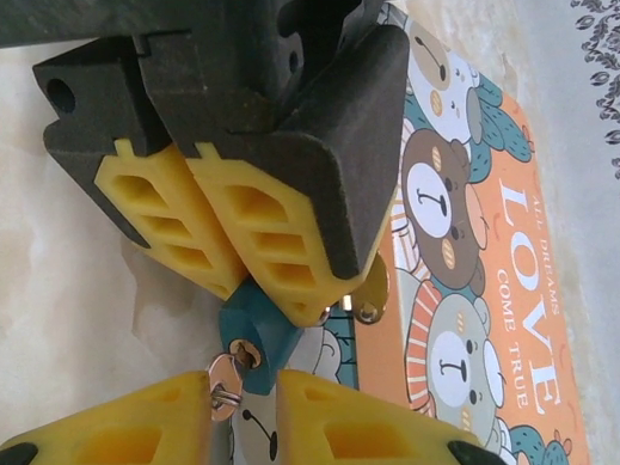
[request] Is 20 centimeters more than the distance from the fingertips to the box near (480,283)?
[reply] yes
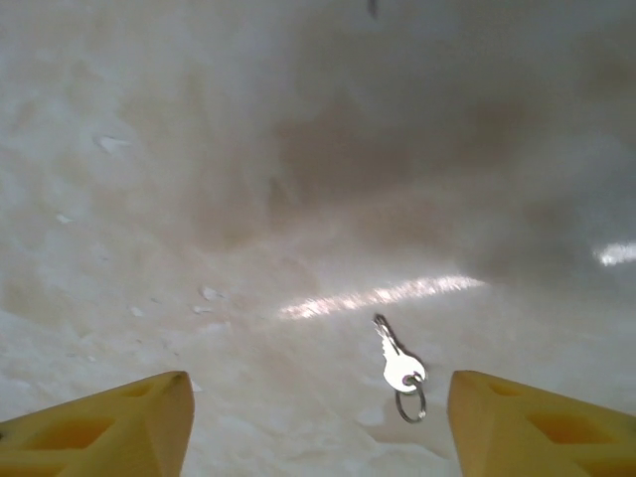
[request] Is 2.9 centimeters more than the distance from the fingertips to the key?
[reply] no
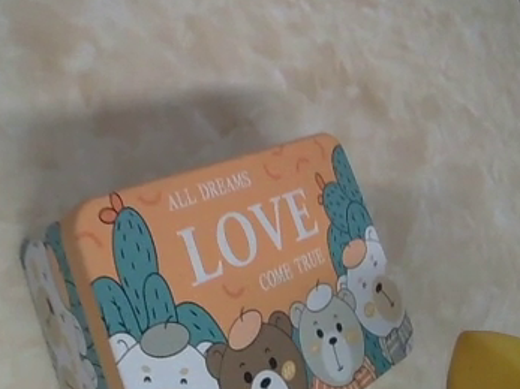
[request] Is 32 centimeters more than the distance from the fingertips to the box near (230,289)?
[reply] yes
